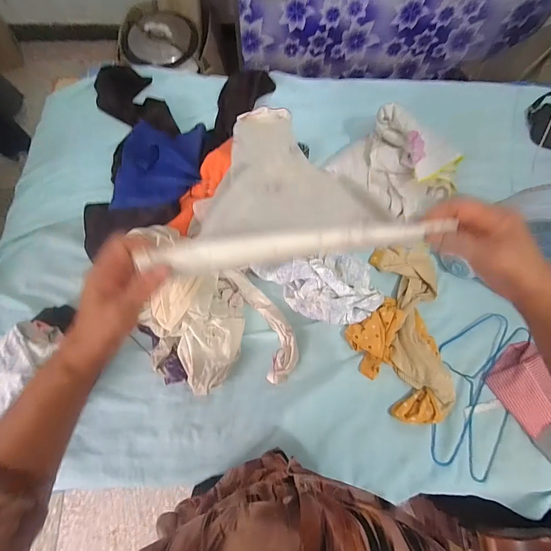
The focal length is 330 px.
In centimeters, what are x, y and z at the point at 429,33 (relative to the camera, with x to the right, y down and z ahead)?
(65.8, -103.5, 140.0)

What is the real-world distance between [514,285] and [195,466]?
74.0 cm

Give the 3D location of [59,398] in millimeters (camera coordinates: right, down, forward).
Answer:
(-188, 106, 284)

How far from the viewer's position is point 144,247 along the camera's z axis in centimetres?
29.4

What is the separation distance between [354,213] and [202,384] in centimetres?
53.6

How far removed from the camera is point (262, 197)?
439 mm

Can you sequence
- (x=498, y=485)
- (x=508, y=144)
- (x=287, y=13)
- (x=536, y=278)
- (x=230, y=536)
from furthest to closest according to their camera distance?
1. (x=287, y=13)
2. (x=508, y=144)
3. (x=498, y=485)
4. (x=536, y=278)
5. (x=230, y=536)

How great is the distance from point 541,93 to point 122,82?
4.424ft

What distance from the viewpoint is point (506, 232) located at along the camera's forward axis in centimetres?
28.2

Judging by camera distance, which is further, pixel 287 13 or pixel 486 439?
pixel 287 13

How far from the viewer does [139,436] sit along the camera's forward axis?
0.762 m

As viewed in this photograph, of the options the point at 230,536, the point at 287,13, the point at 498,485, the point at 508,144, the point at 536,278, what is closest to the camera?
the point at 230,536

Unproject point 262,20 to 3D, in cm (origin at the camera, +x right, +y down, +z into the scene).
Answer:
(-5.3, -105.7, 135.8)

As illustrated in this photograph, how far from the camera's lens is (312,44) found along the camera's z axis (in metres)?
1.449

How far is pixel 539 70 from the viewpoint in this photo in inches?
44.12

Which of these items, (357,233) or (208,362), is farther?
(208,362)

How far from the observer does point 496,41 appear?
1404 mm

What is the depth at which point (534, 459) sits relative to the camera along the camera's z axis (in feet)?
2.467

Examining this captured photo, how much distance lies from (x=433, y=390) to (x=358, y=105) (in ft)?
2.933

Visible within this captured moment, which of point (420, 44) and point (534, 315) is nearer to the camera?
point (534, 315)

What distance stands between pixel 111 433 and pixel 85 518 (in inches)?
28.13

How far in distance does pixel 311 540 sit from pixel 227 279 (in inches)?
25.80

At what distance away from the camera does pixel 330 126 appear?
108.1 cm
